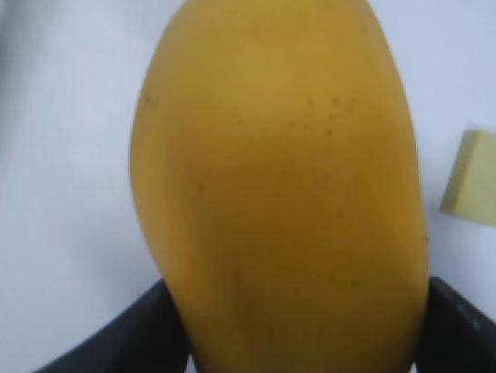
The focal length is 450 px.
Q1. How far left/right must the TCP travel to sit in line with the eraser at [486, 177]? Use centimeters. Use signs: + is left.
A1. -6.9

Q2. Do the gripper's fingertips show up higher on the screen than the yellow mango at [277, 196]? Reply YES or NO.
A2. NO

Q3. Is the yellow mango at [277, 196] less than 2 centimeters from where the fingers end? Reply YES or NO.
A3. NO

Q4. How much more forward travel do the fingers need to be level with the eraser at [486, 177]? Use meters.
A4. 0.053

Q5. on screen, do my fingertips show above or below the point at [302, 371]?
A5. above

